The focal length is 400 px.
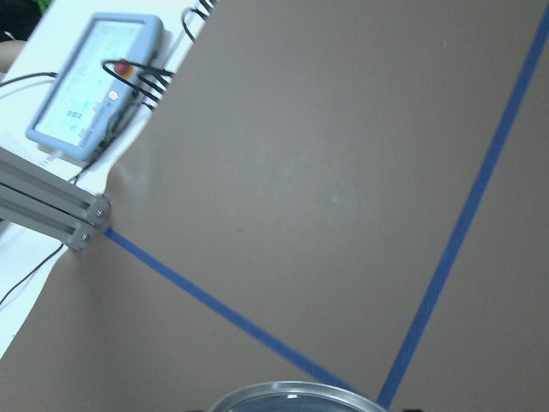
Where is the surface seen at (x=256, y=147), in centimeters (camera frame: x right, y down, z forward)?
(-1.9, -6.2, 40.9)

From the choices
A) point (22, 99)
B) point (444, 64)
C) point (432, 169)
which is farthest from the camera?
point (22, 99)

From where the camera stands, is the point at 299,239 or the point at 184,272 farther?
the point at 184,272

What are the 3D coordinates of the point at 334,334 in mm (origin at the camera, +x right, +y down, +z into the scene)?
(48, 100, 315)

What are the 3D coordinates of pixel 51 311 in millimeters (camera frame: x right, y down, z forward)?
(-255, 118, 453)

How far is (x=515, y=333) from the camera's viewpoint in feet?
0.87

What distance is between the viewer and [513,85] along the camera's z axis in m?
0.32

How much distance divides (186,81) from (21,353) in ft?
1.21

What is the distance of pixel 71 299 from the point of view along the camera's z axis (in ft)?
1.46

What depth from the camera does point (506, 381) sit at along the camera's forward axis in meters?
0.26

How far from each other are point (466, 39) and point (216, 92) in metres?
0.26

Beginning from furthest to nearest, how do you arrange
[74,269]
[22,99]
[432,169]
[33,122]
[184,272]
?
[22,99], [33,122], [74,269], [184,272], [432,169]

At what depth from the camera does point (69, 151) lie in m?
0.66

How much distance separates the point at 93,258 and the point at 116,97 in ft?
1.03

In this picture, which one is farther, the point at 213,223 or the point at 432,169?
the point at 213,223

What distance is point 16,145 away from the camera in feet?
2.57

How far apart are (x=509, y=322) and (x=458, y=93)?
188mm

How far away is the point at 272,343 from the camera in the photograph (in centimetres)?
33.4

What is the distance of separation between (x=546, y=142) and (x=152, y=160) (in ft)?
1.26

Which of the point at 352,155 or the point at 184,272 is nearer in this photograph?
the point at 352,155

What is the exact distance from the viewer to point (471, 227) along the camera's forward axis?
11.78 inches

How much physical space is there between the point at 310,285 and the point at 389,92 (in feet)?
0.62

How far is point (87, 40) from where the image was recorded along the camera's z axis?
2.465ft
